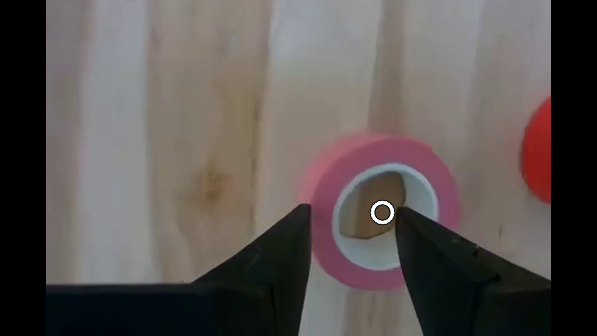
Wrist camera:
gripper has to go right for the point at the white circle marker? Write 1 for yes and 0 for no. 1
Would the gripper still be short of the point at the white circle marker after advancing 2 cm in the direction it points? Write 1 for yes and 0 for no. 1
